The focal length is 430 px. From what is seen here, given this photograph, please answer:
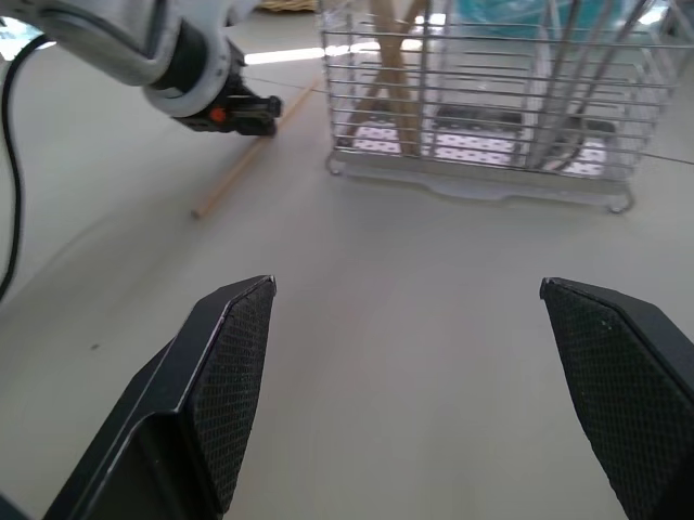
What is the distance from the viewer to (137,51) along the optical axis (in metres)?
0.236

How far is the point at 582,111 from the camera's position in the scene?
269 mm

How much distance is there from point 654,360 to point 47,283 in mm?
313

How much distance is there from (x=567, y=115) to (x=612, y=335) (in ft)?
0.735

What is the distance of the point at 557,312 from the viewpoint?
0.095 metres

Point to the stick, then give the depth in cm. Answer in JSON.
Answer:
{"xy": [233, 173], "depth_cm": 33.8}

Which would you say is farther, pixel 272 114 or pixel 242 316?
pixel 272 114

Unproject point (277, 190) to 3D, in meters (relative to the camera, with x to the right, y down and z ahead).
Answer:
(-0.049, -0.053, 0.322)

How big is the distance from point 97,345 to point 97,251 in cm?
7.9

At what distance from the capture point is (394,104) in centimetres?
29.6

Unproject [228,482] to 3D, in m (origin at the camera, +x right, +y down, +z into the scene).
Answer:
(-0.018, 0.035, 0.067)

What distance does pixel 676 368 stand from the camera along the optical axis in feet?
0.198

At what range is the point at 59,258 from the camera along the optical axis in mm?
285

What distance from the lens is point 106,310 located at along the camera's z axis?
0.253 metres

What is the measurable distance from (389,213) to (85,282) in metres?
0.203

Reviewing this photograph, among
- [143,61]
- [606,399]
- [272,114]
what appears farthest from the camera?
[272,114]

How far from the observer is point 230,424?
69mm

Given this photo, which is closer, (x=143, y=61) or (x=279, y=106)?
(x=143, y=61)
